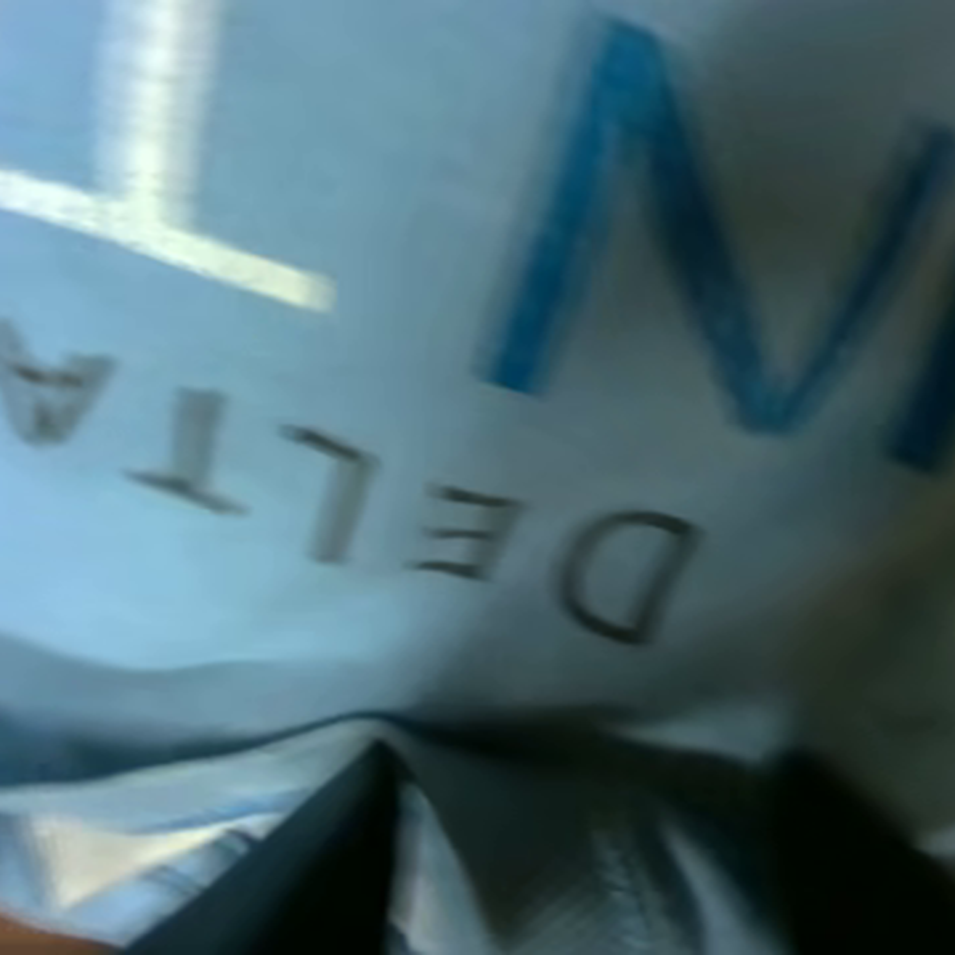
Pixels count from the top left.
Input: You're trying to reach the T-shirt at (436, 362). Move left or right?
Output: left
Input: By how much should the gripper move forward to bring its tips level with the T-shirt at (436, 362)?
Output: 0.058 metres
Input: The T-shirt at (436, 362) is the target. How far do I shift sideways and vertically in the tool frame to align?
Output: 0.023 metres to the left; 0.031 metres up
